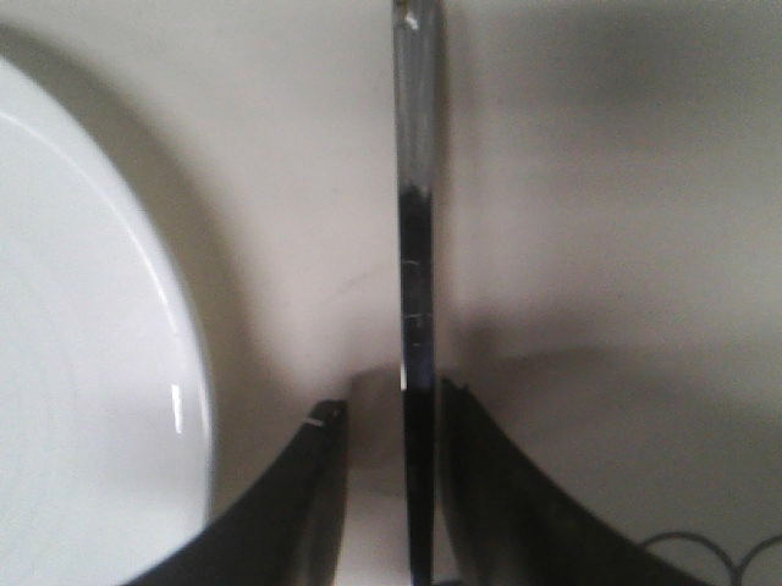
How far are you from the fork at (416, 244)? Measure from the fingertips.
4.0 centimeters
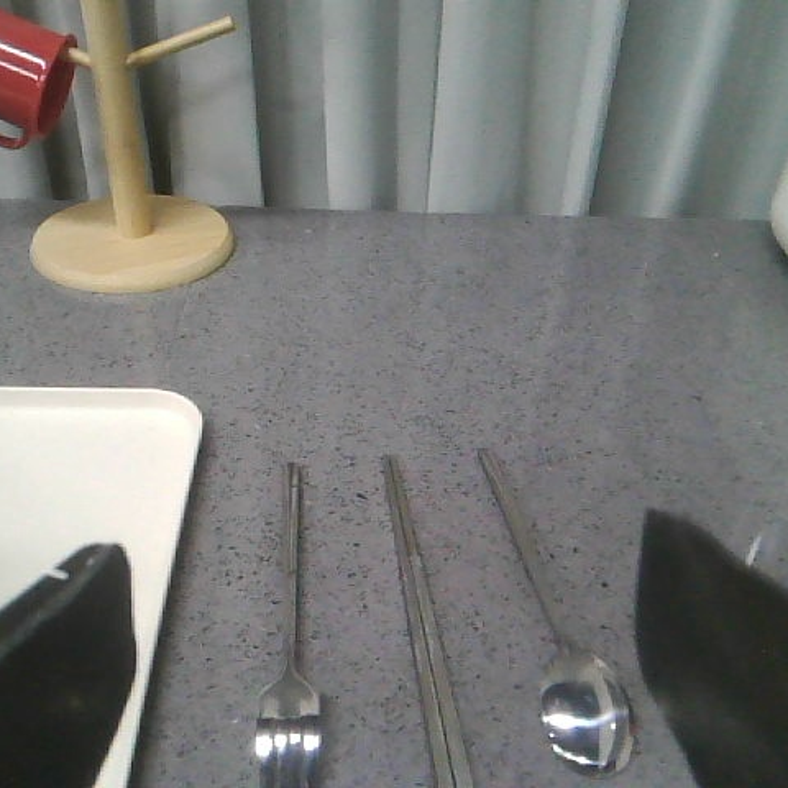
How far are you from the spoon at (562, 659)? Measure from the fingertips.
25.5 centimeters
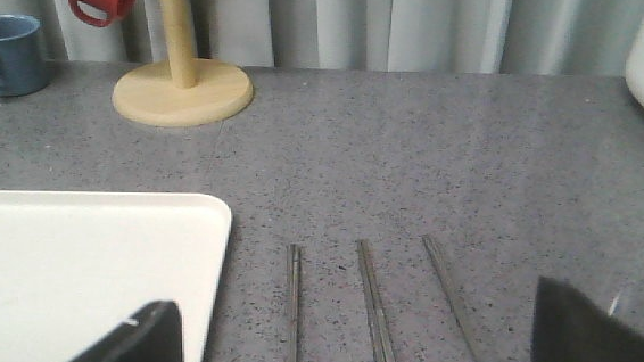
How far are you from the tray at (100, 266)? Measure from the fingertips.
34.2 centimeters
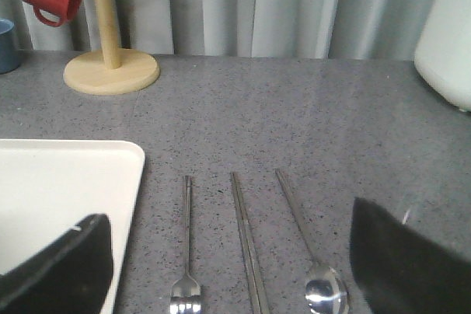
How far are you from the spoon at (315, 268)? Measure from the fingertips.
25.5 centimeters
